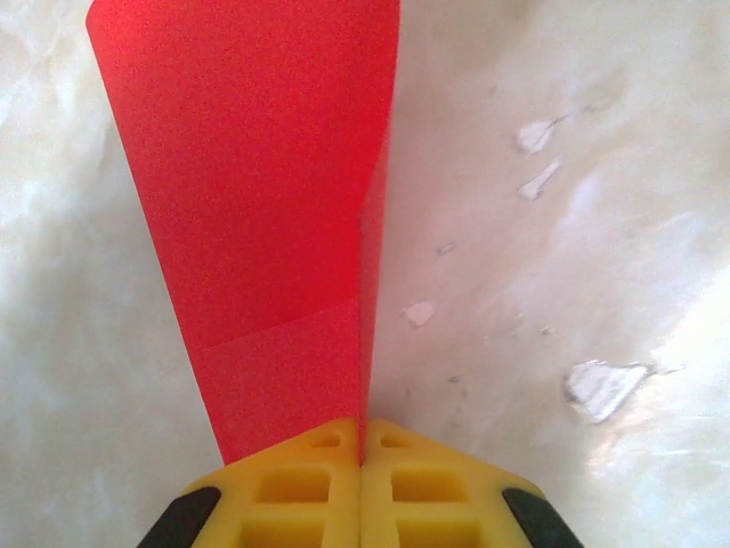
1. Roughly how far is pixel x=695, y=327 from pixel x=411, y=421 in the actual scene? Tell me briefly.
Taking depth into account, pixel x=695, y=327 and pixel x=411, y=421 are 6.4 centimetres apart.
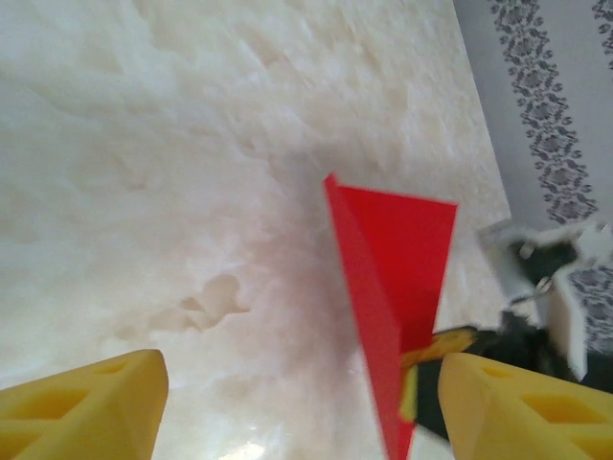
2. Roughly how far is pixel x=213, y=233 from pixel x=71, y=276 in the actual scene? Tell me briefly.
Taking depth into account, pixel x=213, y=233 and pixel x=71, y=276 are 8.0 centimetres apart.
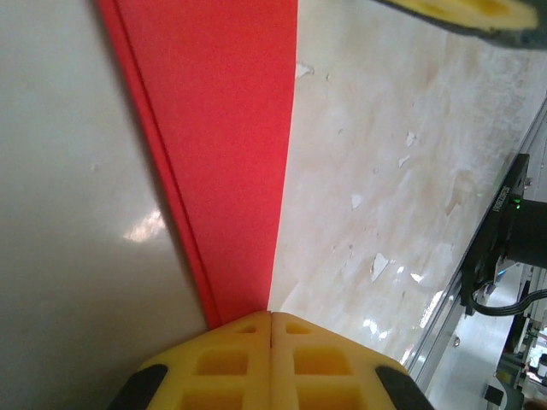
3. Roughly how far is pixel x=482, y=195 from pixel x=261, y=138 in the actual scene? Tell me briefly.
Taking depth into account, pixel x=482, y=195 and pixel x=261, y=138 are 27.1 centimetres apart.
